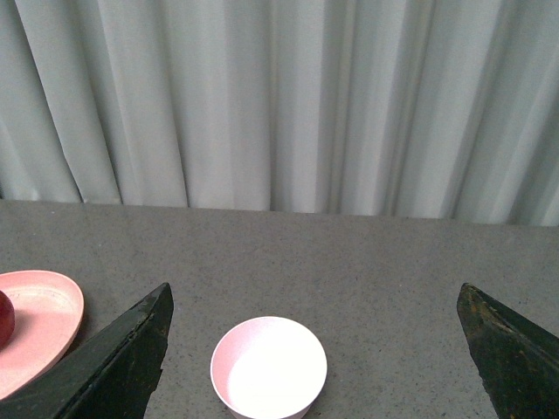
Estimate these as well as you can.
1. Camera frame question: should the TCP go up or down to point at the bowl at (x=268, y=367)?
That's a move down.
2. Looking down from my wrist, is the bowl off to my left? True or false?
true
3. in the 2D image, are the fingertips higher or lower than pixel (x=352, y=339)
The fingertips are higher in the 2D image.
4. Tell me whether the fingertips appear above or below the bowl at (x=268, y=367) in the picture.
In the picture, the fingertips are above the bowl at (x=268, y=367).
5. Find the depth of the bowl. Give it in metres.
Roughly 0.407 m.
